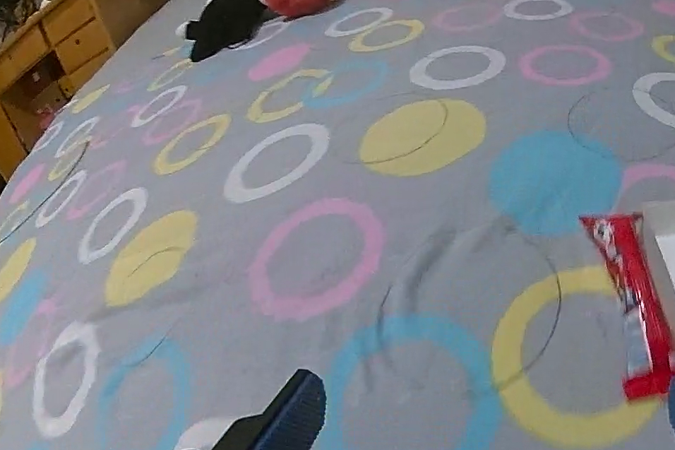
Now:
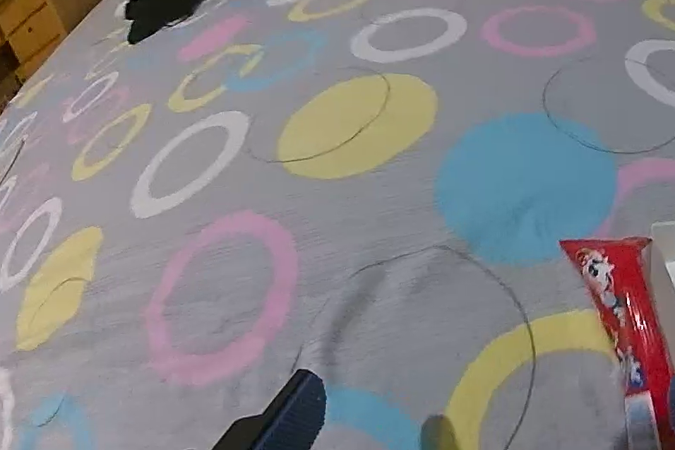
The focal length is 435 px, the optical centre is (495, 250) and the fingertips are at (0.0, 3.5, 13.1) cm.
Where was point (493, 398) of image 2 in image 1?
[530, 322]
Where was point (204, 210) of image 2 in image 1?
[296, 197]
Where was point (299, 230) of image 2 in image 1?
[383, 211]
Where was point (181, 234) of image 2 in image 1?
[276, 215]
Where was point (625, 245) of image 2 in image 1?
[623, 217]
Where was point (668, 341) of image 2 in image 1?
[656, 286]
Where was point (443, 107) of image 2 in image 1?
[490, 125]
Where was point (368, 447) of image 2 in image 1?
[438, 353]
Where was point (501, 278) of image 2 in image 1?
[536, 244]
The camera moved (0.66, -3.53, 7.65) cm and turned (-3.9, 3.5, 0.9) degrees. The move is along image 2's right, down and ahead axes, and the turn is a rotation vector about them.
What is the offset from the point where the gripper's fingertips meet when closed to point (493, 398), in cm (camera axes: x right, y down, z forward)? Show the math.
Same point in image 1: (530, 322)
Lens distortion: small
With the camera's turn undone = (530, 322) rotated by (3.9, -3.5, -0.9) degrees = (504, 291)
Disparity in y = 291 − 398 = -107 px
Pixels from centre = 291 − 250 = 41 px
Depth = (focal length × move down − pixels from centre × move ahead) ÷ disparity = (435 × (-3.53) − 41 × 7.65) ÷ (-107) = (-1535.55 − 313.65) ÷ (-107) = -1849.2 ÷ (-107) = 17.3 cm
Right of the camera ≈ -0.1 cm
Down from the camera ≈ 6.1 cm
Offset = (right, down, depth) − fingertips = (-0.1, 6.1, 17.3) − (0.0, 3.5, 13.1) = (-0.1, 2.6, 4.2) cm
Between the fingers? no
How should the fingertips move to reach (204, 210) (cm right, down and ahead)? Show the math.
Same point in image 1: (296, 197)
Lens distortion: too large to triangulate
Depth ≈ 22.5 cm
Right of the camera ≈ -18.1 cm
Down from the camera ≈ -2.5 cm
Offset = (right, down, depth) − fingertips = (-18.1, -2.5, 22.5) − (0.0, 3.5, 13.1) = (-18.1, -6.0, 9.4) cm
Between the fingers? no
